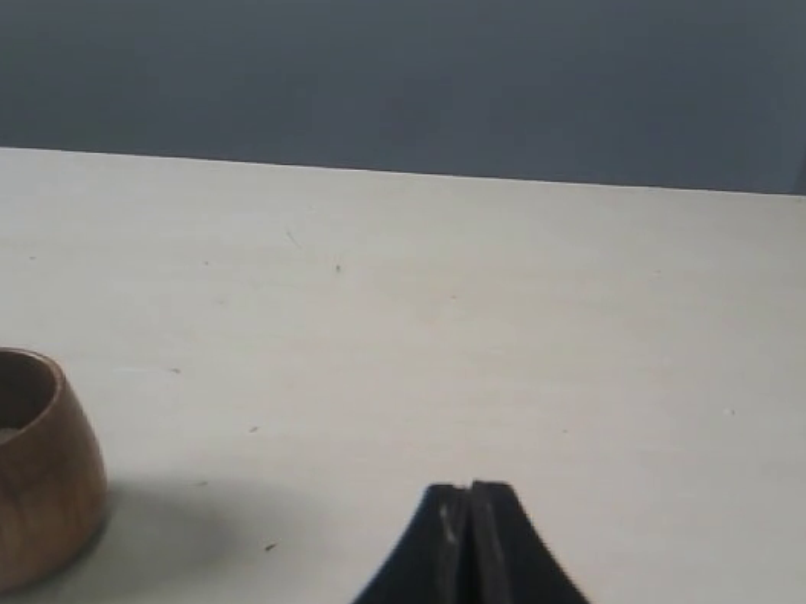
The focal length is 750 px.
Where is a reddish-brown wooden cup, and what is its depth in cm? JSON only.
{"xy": [35, 468], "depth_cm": 27.1}
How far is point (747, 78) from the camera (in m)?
0.905
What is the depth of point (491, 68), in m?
0.899
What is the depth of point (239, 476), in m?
0.358
